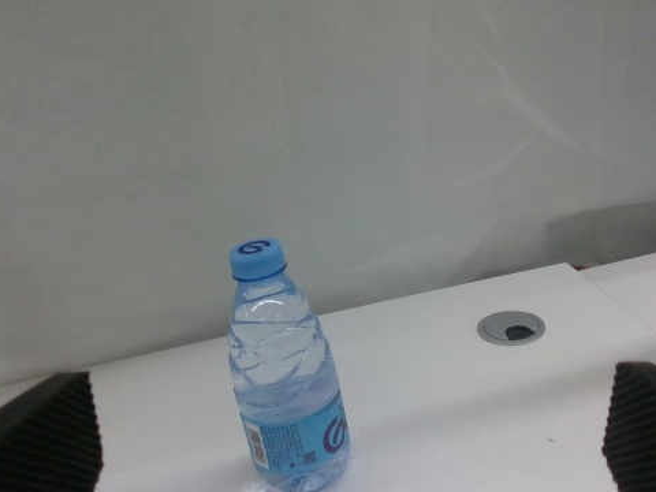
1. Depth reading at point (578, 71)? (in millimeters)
about 644 mm
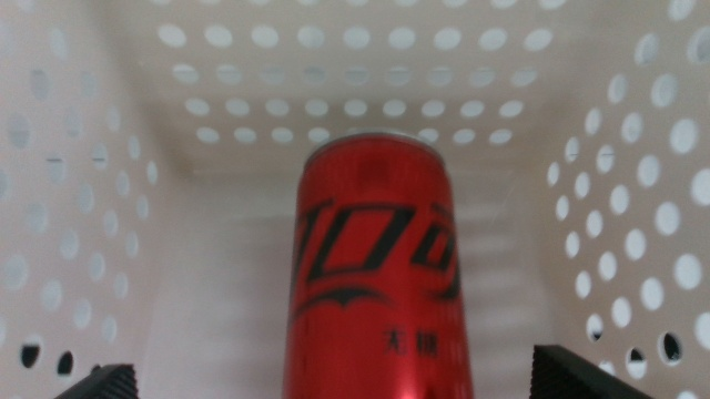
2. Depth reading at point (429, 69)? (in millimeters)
about 179 mm
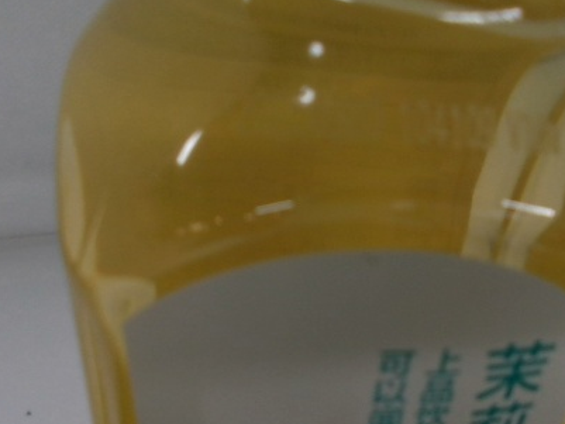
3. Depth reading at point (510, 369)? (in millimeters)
about 247 mm
